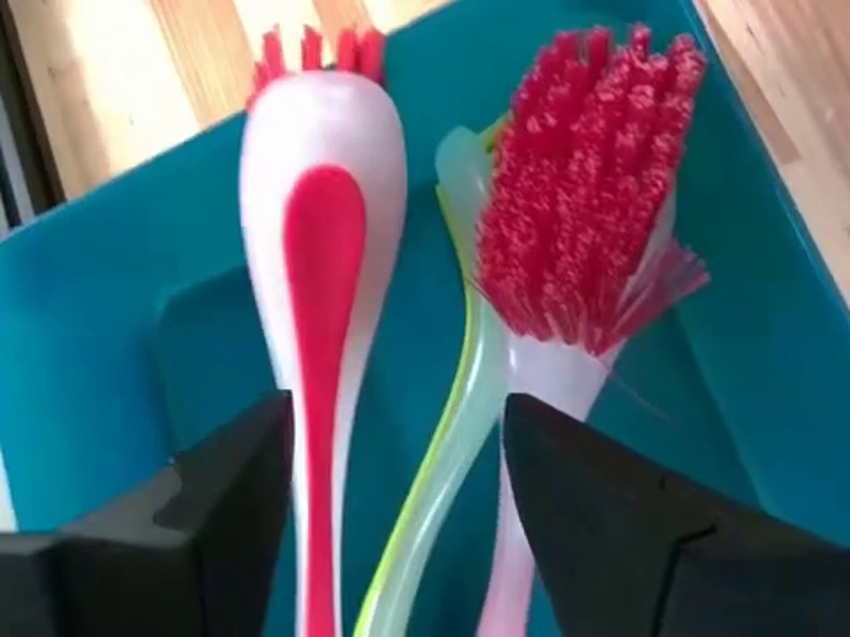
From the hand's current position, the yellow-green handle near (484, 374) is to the right.
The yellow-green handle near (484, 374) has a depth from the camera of 16.2 cm.
